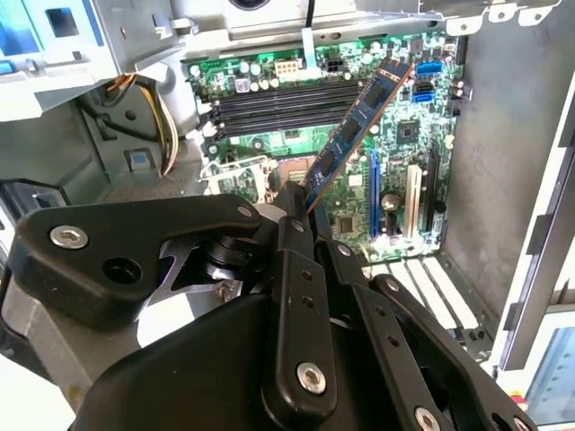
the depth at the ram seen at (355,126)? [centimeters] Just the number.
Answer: 13.8
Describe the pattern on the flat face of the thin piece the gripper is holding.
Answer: It has a row of dark rectangular chips on a blue surface.
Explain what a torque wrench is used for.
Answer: It is used to tighten bolts or nuts to a set amount of turning force.
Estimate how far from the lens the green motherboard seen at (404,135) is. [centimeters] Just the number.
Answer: 34.5
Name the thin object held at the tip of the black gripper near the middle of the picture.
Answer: a RAM stick
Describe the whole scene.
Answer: A black gripper reaches into an open metal computer case, holding a memory module. Behind it is a green circuit board with long black slots, blue and white connectors, and many small parts. Bundled wires run along the left side of the case.
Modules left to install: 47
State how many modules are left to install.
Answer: 47 modules
